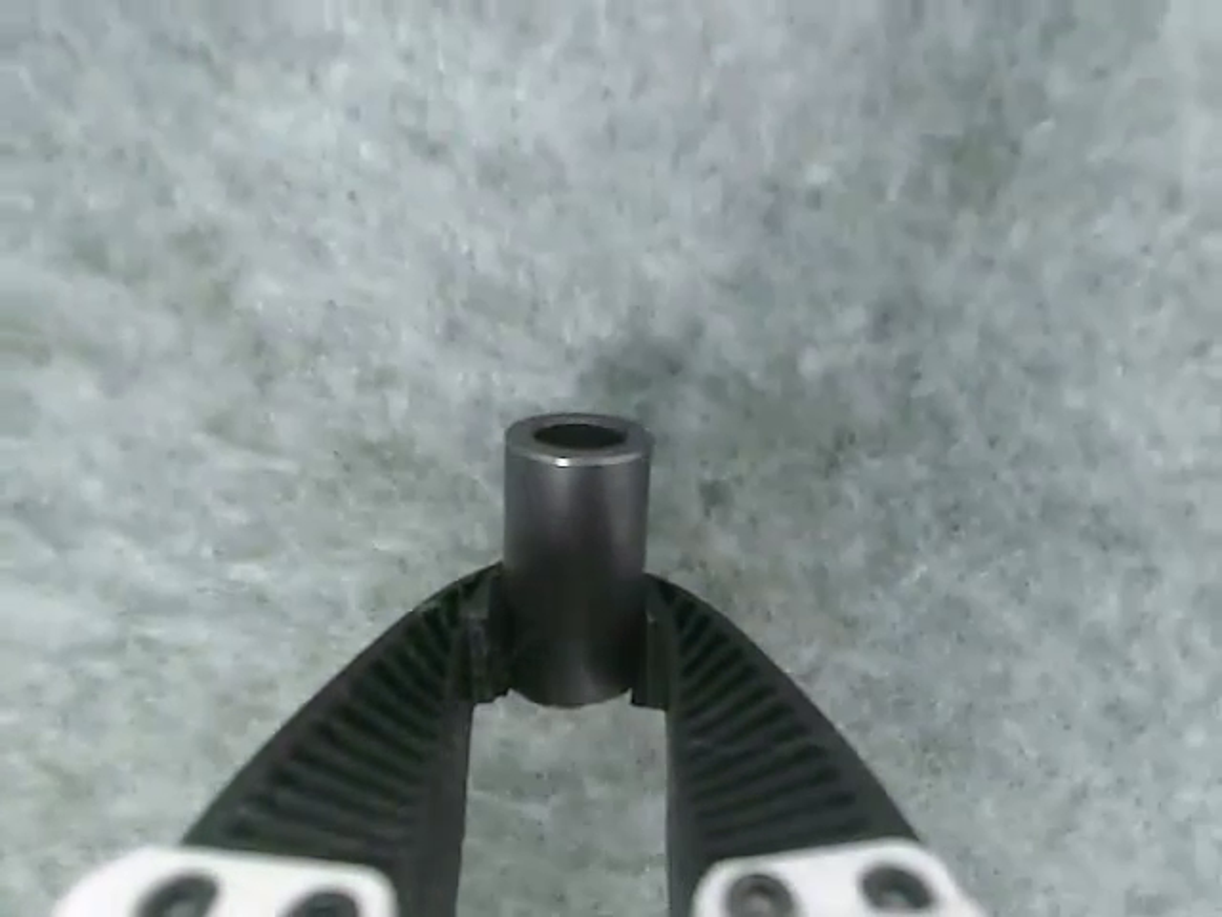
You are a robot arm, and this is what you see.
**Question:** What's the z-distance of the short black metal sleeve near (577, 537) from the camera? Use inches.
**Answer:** 4.4 inches

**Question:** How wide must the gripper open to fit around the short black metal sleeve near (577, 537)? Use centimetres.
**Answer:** 1.9 centimetres

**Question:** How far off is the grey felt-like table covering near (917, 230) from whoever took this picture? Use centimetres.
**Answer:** 13.4 centimetres

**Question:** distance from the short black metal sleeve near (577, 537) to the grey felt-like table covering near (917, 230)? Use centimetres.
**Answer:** 7.3 centimetres

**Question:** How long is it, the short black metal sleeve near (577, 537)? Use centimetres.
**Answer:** 4.0 centimetres

